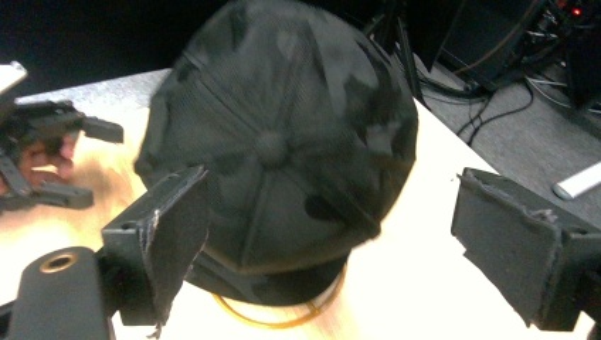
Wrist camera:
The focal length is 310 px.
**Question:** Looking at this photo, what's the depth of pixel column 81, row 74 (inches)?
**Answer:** It's roughly 40 in from the lens.

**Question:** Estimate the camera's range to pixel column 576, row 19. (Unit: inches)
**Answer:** Somewhere near 58 in.

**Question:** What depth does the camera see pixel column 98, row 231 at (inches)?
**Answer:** That's 14 in.

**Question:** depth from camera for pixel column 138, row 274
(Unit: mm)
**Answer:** I'd say 64 mm.

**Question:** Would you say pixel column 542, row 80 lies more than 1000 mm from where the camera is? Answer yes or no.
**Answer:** Yes

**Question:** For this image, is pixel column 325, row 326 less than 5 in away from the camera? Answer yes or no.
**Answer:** No

